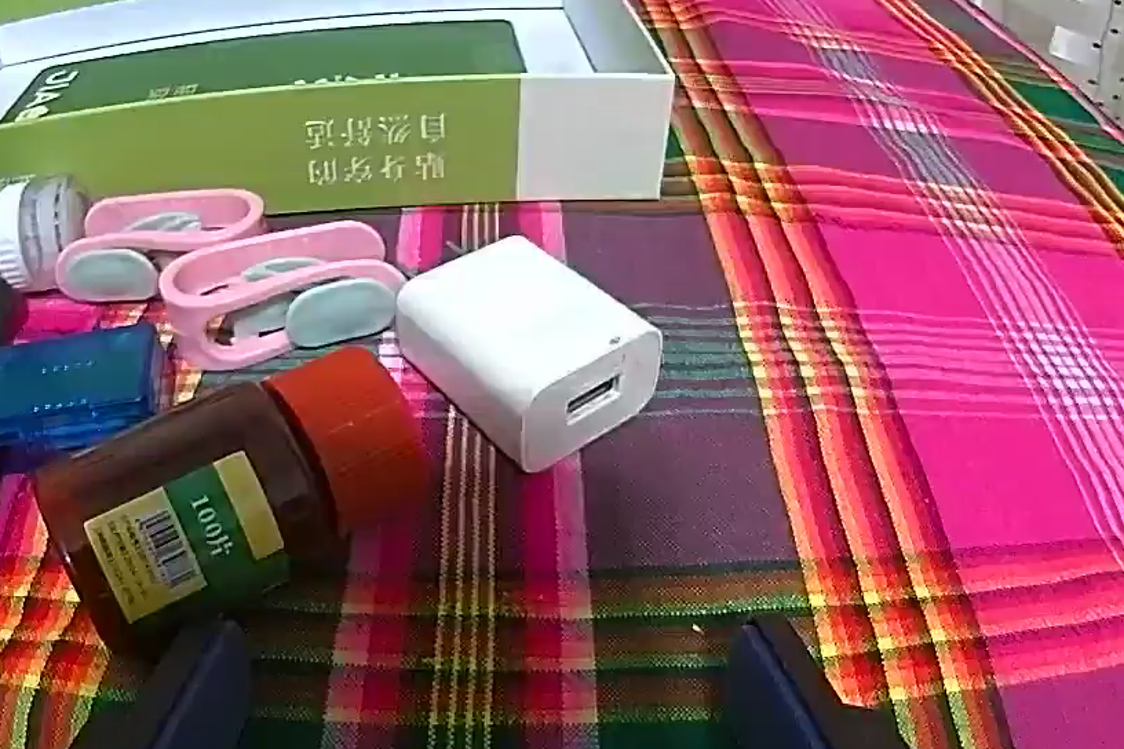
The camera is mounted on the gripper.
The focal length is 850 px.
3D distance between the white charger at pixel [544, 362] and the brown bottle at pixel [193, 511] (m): 0.061
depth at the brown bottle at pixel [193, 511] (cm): 10.9
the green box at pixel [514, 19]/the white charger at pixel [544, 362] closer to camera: white charger
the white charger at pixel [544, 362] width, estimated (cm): 4.3
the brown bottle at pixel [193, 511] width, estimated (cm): 2.9
